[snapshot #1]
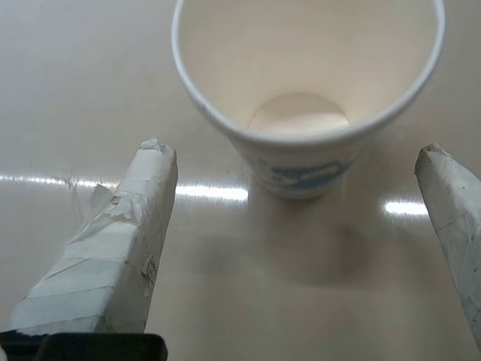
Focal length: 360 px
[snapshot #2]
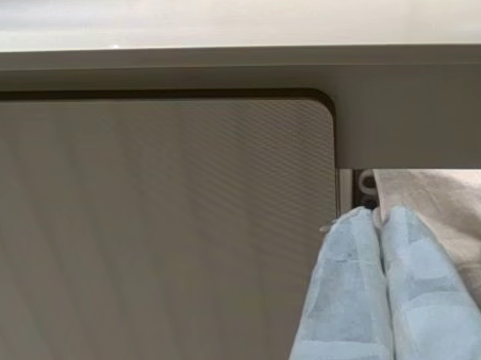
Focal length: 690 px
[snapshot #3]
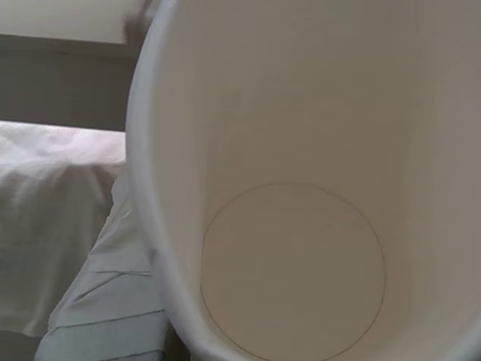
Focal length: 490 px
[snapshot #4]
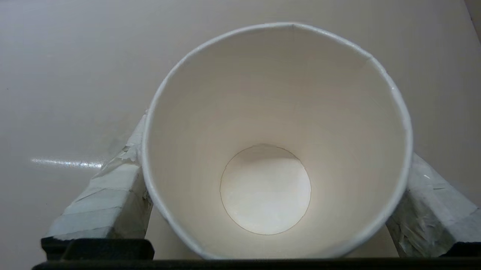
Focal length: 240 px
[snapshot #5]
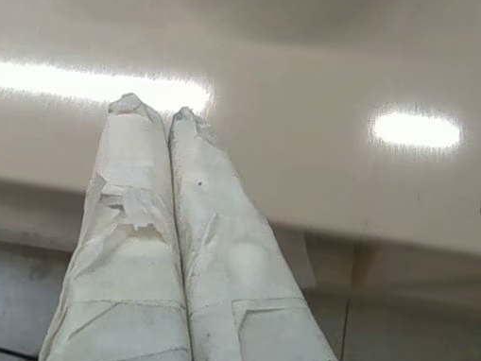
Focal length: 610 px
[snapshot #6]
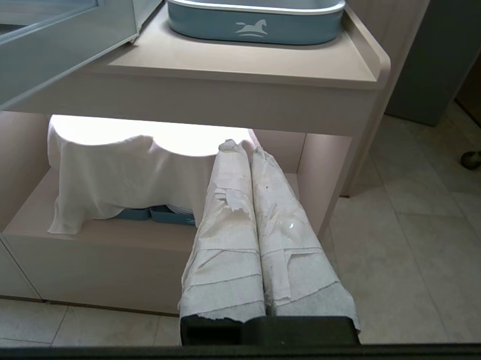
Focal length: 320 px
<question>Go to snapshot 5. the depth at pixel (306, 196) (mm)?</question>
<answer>197</answer>
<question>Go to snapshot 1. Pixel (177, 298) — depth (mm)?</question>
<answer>169</answer>
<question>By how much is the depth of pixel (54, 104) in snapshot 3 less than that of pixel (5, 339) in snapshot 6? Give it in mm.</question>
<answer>525</answer>
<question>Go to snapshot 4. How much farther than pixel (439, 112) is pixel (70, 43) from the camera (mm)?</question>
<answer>47</answer>
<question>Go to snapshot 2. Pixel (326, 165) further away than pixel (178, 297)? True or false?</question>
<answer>false</answer>
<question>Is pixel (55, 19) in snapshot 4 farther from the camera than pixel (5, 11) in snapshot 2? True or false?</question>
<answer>false</answer>
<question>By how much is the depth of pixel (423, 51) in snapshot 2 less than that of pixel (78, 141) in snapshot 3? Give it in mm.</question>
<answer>297</answer>
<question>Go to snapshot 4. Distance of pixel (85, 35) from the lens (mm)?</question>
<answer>223</answer>
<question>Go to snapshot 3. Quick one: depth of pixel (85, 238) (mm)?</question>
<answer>751</answer>
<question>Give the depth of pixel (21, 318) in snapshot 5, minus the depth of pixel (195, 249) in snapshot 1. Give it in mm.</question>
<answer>880</answer>
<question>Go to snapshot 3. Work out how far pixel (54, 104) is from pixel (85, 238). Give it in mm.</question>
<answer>310</answer>
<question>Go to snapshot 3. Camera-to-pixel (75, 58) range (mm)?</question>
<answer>447</answer>
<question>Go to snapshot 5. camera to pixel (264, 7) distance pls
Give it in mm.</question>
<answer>209</answer>
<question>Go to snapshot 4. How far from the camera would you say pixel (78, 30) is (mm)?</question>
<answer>226</answer>
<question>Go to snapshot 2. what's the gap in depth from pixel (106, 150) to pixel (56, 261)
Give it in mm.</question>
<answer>85</answer>
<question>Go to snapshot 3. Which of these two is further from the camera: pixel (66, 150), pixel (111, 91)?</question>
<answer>pixel (66, 150)</answer>
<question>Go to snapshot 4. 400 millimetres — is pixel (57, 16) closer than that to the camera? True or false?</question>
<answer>true</answer>
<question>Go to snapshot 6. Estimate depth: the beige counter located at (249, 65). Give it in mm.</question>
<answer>518</answer>
